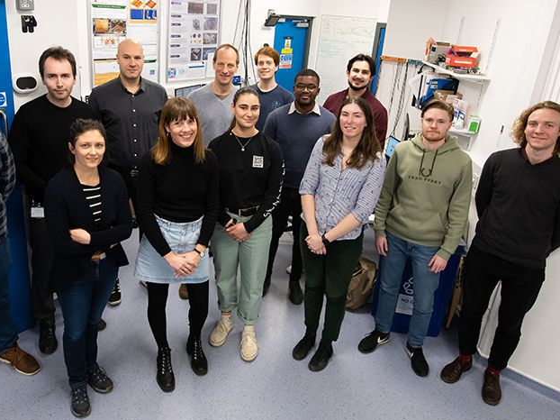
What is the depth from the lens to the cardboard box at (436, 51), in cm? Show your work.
Opposite edges: (426, 42), (451, 48)
True size parallel to the image plane ≈ 21.5 cm
Size in pixels = √((451 − 426)² + (48 − 42)²) = 26 px
Focal length ≈ 480 px
Distance = focal length × true size / size in pixels = 480 × 21.5 / 26 = 396.9 cm
